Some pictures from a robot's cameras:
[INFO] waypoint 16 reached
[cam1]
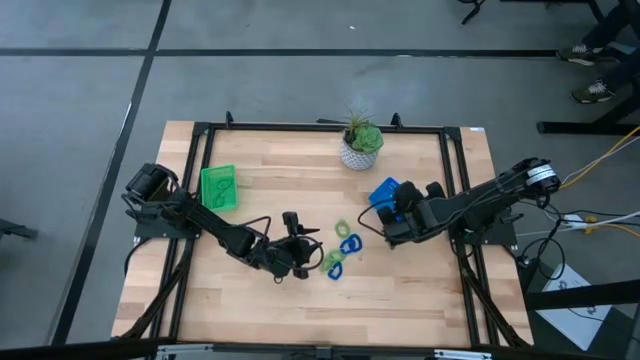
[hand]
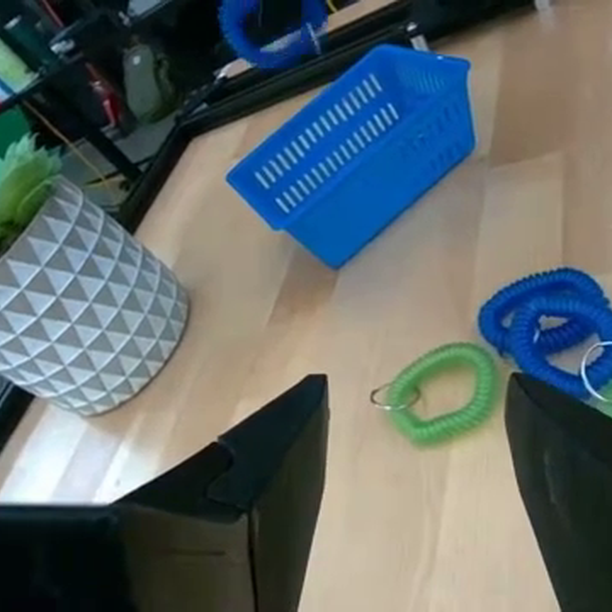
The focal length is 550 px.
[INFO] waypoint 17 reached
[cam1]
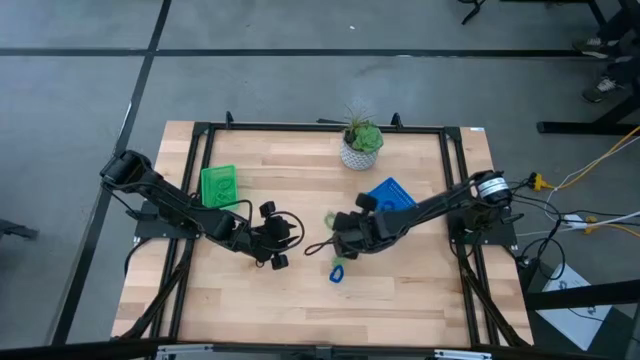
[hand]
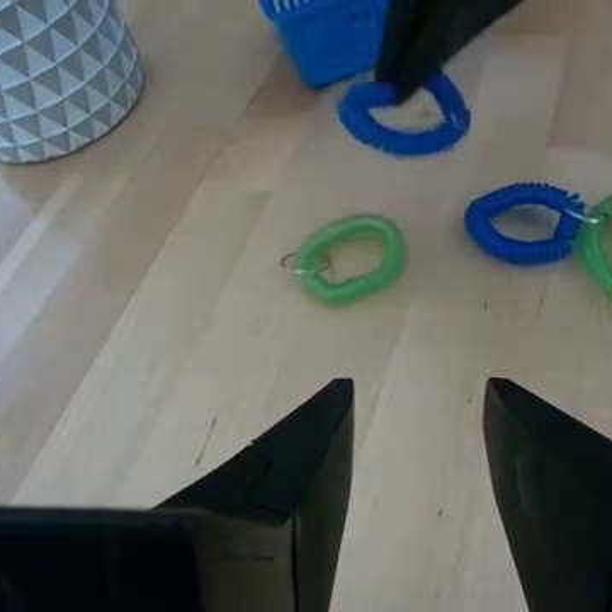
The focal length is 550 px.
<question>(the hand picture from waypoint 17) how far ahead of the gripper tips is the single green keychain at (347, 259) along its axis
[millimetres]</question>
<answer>Only counting the approach direction, the single green keychain at (347, 259) is forward of the fingertip plane by 174mm.</answer>
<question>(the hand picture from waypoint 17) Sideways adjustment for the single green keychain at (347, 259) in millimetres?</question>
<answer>Lining my fingers up with the single green keychain at (347, 259) takes a sideways move of 17mm to the left.</answer>
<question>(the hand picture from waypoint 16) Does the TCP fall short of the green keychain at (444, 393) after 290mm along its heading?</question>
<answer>no</answer>
